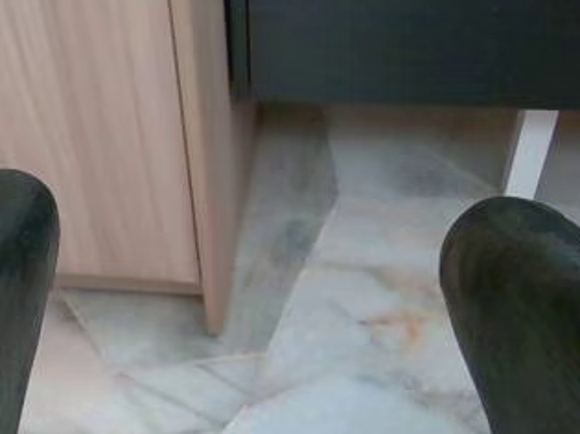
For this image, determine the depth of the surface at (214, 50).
0.721 m

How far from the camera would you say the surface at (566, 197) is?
1.087 m

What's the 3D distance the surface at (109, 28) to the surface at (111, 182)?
0.174 m

